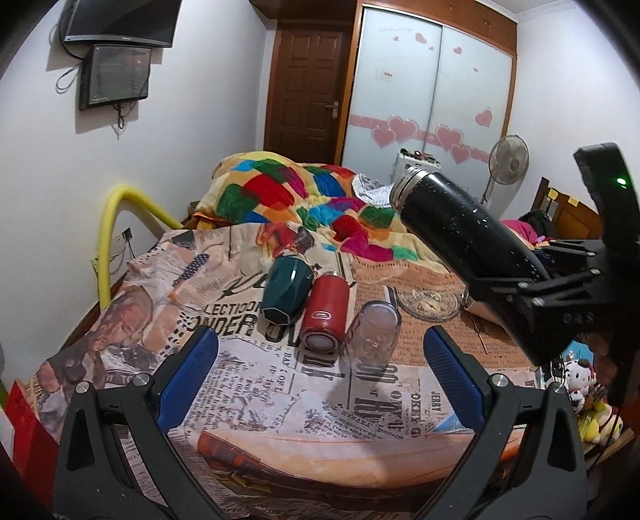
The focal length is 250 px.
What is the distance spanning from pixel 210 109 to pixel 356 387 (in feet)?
6.618

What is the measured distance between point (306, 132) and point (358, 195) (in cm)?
189.2

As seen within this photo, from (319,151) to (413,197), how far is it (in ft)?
8.886

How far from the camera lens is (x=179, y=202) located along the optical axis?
145.8 centimetres

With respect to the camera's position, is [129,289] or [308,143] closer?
[129,289]

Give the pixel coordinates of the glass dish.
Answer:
[428, 302]

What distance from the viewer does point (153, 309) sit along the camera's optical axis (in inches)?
15.27

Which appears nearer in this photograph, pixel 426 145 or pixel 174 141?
pixel 174 141

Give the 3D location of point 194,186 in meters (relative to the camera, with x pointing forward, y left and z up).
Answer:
(1.613, 0.944, 0.534)

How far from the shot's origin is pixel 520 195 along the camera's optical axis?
149.3 cm

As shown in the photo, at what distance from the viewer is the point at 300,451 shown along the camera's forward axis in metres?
0.210

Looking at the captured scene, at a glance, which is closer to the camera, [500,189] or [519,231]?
[519,231]

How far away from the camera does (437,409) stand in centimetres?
25.5

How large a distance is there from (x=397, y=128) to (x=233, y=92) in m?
1.507

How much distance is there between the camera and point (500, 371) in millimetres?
292

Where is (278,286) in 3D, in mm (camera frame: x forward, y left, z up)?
(346, 60, -40)

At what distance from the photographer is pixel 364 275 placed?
1.955 feet

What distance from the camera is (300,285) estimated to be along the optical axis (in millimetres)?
355
